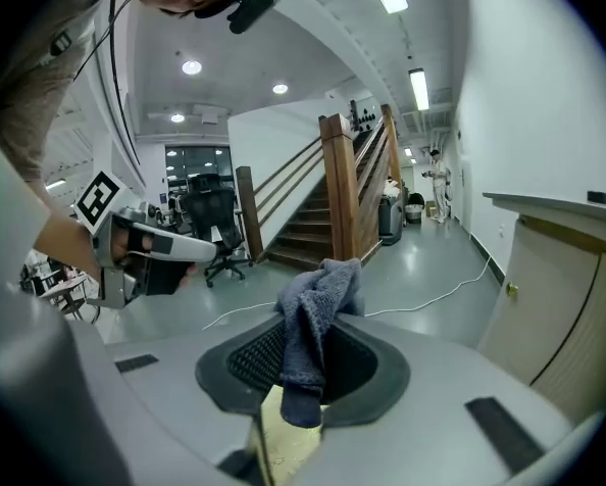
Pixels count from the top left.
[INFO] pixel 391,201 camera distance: 186 cm
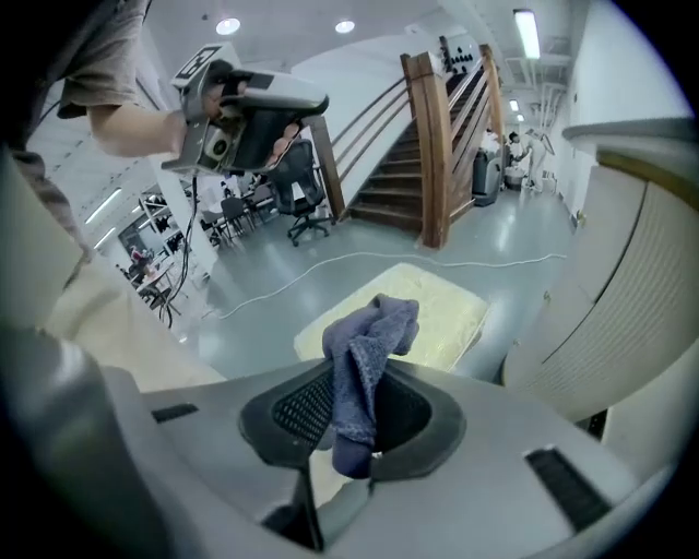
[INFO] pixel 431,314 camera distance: 28 cm
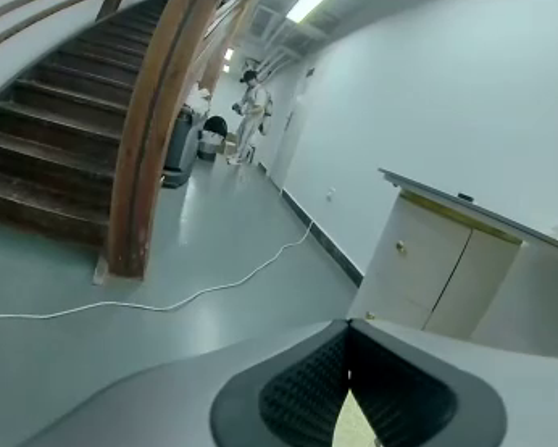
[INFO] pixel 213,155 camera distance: 374 cm
